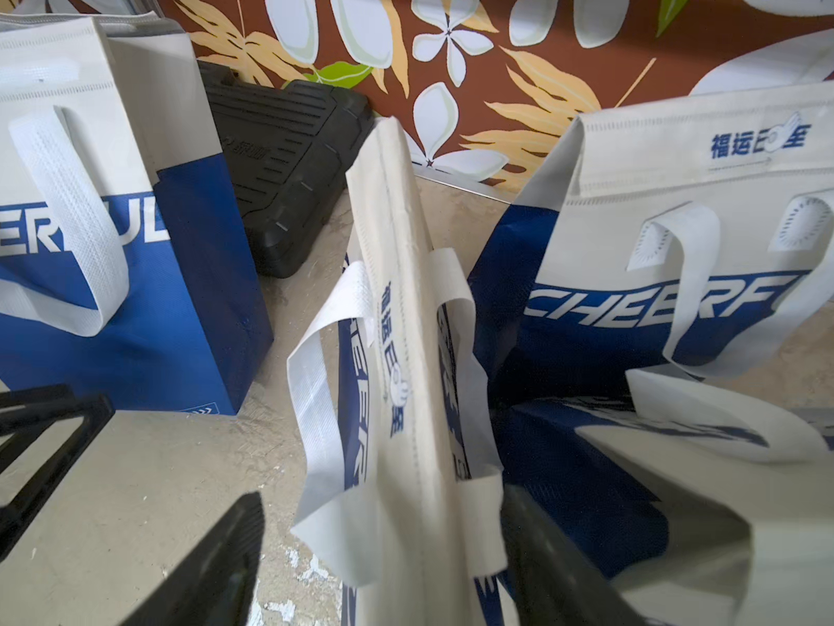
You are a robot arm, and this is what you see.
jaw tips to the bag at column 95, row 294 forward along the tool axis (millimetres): 130
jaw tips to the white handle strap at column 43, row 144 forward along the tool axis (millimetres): 130
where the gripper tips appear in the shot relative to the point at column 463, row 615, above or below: above
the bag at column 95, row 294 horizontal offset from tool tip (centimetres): 17 to the left
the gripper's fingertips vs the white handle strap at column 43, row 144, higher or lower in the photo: lower
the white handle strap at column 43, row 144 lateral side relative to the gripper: left
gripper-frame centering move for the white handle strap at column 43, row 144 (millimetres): 173 to the left, then 79 up
